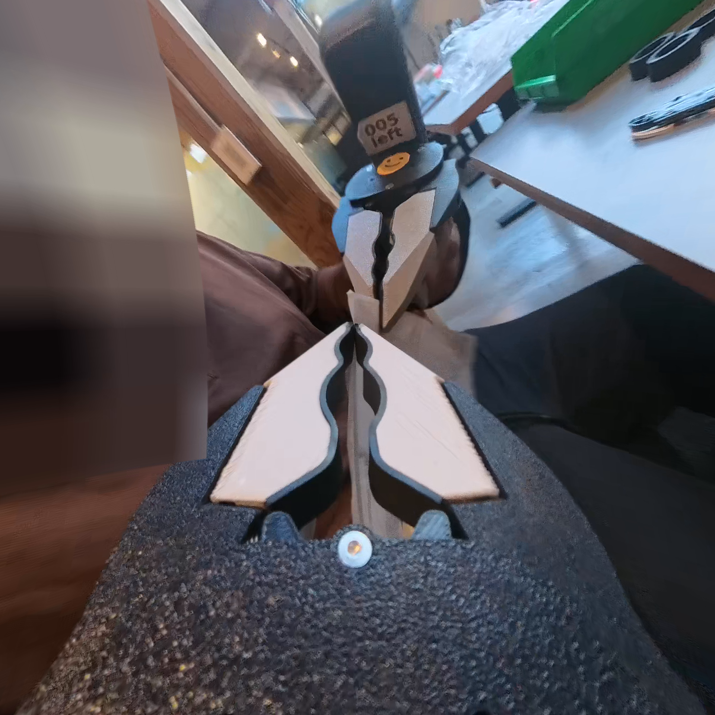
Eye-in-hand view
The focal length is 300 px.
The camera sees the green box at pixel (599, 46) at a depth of 44.2 cm.
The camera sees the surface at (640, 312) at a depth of 34.8 cm.
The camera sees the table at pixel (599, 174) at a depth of 32.0 cm.
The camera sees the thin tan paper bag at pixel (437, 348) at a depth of 19.4 cm.
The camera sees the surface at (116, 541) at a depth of 18.1 cm.
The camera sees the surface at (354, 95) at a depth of 19.3 cm.
